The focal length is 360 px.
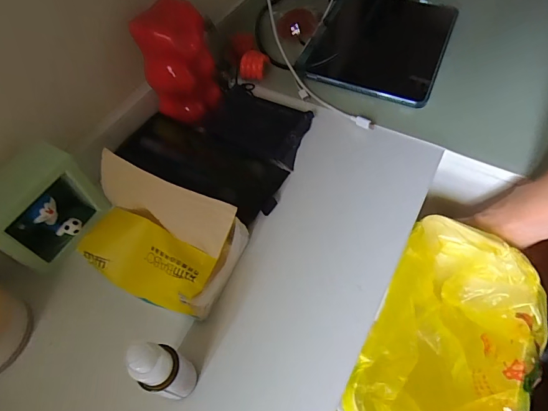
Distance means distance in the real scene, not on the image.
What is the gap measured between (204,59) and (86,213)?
0.222 meters

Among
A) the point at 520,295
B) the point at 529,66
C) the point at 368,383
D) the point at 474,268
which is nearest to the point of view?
the point at 368,383

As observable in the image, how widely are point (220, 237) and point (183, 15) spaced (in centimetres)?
25.0

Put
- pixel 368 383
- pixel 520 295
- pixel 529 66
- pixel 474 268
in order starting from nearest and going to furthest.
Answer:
pixel 368 383, pixel 520 295, pixel 474 268, pixel 529 66

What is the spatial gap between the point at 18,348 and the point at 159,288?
0.143 metres

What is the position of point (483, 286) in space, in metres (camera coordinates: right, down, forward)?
(0.231, 0.089, 0.407)

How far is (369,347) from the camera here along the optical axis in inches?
13.67

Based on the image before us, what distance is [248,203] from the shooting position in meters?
0.396

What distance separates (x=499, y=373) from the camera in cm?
35.6

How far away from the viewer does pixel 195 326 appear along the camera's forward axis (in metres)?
0.337

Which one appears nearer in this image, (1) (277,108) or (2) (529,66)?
(1) (277,108)

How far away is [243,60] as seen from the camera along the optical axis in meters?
0.495

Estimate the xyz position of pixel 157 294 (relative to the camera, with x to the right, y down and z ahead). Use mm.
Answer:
(-108, 82, 331)

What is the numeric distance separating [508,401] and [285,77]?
1.493ft

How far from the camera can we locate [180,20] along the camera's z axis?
15.20 inches

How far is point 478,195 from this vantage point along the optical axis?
49.1 centimetres

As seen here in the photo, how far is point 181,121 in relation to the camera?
0.467 m

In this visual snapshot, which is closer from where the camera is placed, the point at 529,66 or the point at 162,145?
the point at 162,145

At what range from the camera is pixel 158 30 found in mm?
366

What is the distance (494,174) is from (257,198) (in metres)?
0.294

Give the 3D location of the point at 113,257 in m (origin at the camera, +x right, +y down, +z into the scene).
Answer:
(-0.148, 0.048, 0.332)

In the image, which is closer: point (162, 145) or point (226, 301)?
point (226, 301)

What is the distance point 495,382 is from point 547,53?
835 millimetres
